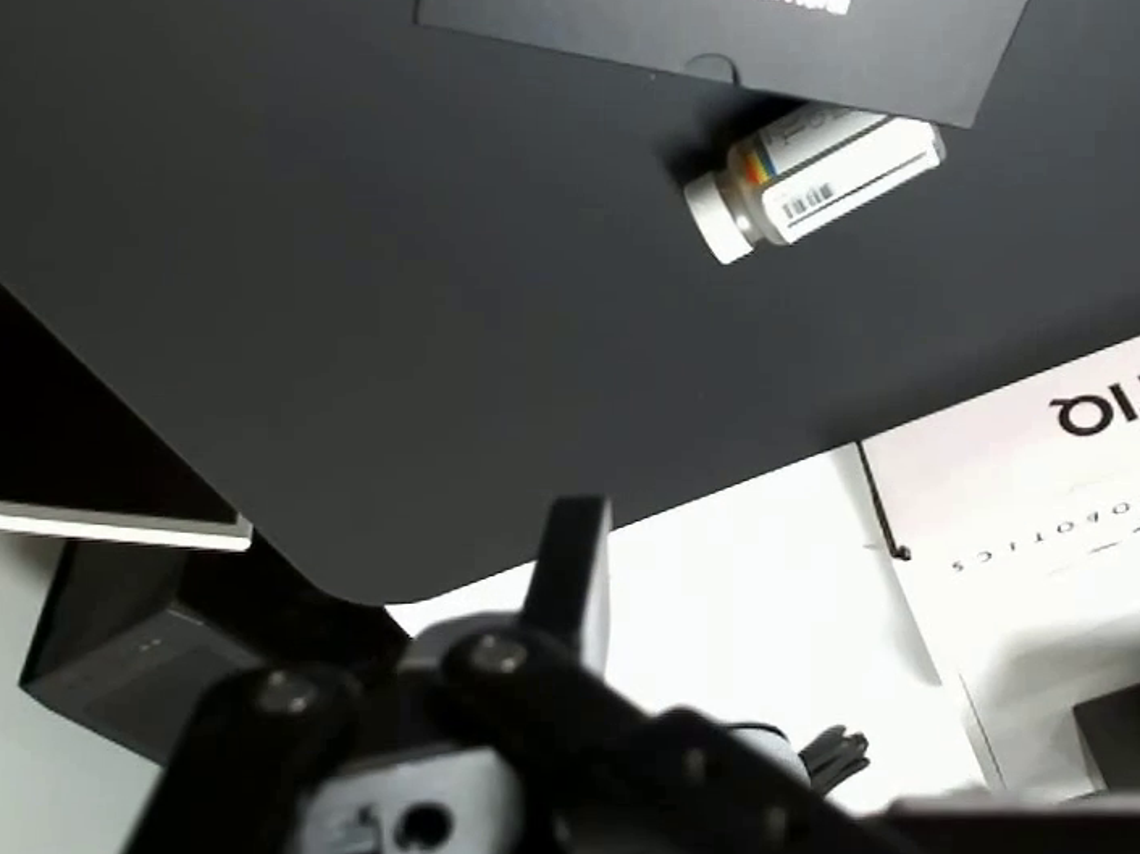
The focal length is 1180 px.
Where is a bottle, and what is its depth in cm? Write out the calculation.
Pixel: (832, 154)
Endpoints: (784, 118), (837, 216)
Apparent span = sqrt((837 - 784)^2 + (216 - 118)^2) = 111 px
True span: about 4.8 cm
Distance = focal length * true span / apparent span = 1180 * 4.8 / 111 = 51.0 cm
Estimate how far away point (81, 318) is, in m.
0.55
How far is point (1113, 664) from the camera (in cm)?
73.6
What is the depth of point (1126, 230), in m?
0.61
